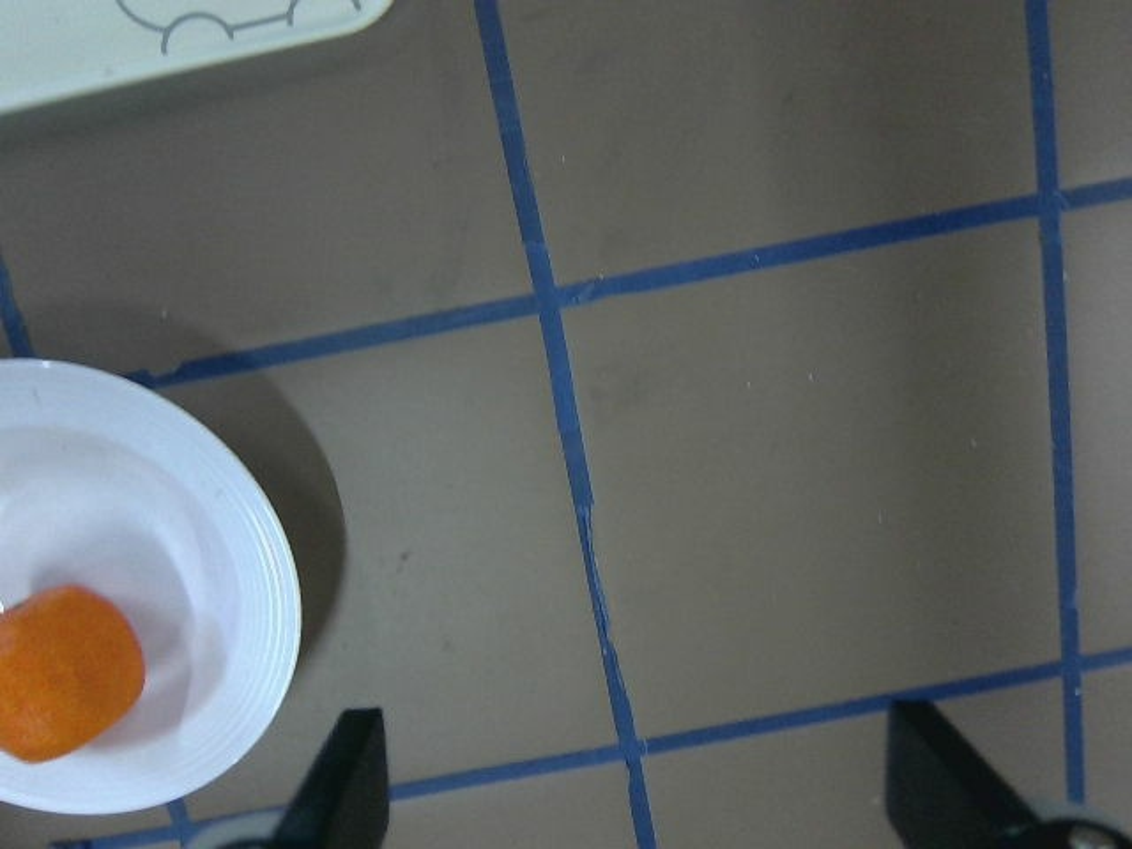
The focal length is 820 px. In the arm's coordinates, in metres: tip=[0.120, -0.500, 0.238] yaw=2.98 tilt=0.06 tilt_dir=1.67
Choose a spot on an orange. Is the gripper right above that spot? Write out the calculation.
Orange: pixel (73, 664)
Where the gripper would land: (587, 457)
Offset right in the image ≈ -0.235 m
Offset up in the image ≈ -0.078 m
Image right, in the arm's axes = (cos(yaw), sin(yaw)) = (cos(2.98), sin(2.98)) = (-0.987, 0.161)
Image up, in the arm's axes = (-sin(yaw), cos(yaw)) = (-0.161, -0.987)
Move = offset right × image right + offset up × image up = -0.235 × (-0.987, 0.161) + (-0.078) × (-0.161, -0.987) = (0.245, 0.039) m
Target = tip + move = (0.120, -0.500) + (0.245, 0.039) = (0.365, -0.461) m
Distance to move = √(0.245² + 0.039²) = 0.248 m
Lined up (within 0.02 m)? 0.248 ≥ 0.02, so no
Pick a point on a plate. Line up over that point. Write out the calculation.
Plate: pixel (128, 503)
Where the gripper would land: (587, 457)
Offset right in the image ≈ -0.223 m
Offset up in the image ≈ -0.014 m
Image right, in the arm's axes = (cos(yaw), sin(yaw)) = (cos(2.98), sin(2.98)) = (-0.987, 0.161)
Image up, in the arm's axes = (-sin(yaw), cos(yaw)) = (-0.161, -0.987)
Move = offset right × image right + offset up × image up = -0.223 × (-0.987, 0.161) + (-0.014) × (-0.161, -0.987) = (0.222, -0.022) m
Target = tip + move = (0.120, -0.500) + (0.222, -0.022) = (0.342, -0.522) m
Distance to move = √(0.222² + (-0.022)²) = 0.223 m
Lined up before moving (within 0.02 m)? 0.223 ≥ 0.02, so no
